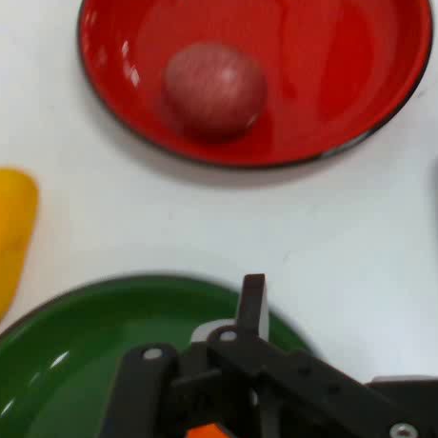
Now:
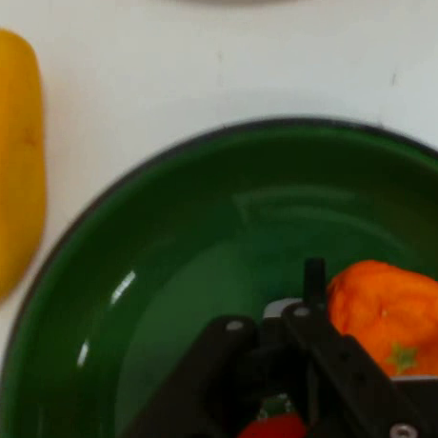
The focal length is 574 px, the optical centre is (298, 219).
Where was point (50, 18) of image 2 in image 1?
[60, 158]
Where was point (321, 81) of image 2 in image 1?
[235, 247]
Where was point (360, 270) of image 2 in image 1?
hidden
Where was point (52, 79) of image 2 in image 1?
[47, 202]
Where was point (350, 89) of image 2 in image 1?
[254, 257]
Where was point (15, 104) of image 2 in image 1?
[13, 222]
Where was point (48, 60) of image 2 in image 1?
[48, 188]
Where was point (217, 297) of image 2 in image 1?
hidden
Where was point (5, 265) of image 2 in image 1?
out of view
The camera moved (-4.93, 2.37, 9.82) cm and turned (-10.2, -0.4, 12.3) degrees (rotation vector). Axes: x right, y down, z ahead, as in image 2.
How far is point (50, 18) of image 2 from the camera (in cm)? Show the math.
In image 1: (60, 158)
Lens distortion: small
With the camera's turn undone = (60, 158) rotated by (10.2, 0.4, -12.3) degrees = (39, 107)
Shift in y = 107 − 18 = 89 px
Pixels from centre = 107 − 219 = -112 px
Depth = (focal length × move down − pixels from centre × move ahead) ÷ shift = (574 × 2.37 − (-112) × 9.82) ÷ 89 = (1360.38 − (-1099.84)) ÷ 89 = 2460.22 ÷ 89 = 27.6 cm
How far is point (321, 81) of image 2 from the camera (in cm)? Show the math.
In image 1: (235, 247)
Lens distortion: small
With the camera's turn undone = (235, 247) rotated by (10.2, 0.4, -12.3) degrees = (235, 158)
Shift in x = 235 − 321 = -86 px
Pixels from centre = 235 − 298 = -63 px
Depth = (focal length × move right − pixels from centre × move ahead) ÷ shift = (574 × (-4.93) − (-63) × 9.82) ÷ (-86) = (-2829.82 − (-618.66)) ÷ (-86) = -2211.16 ÷ (-86) = 25.7 cm
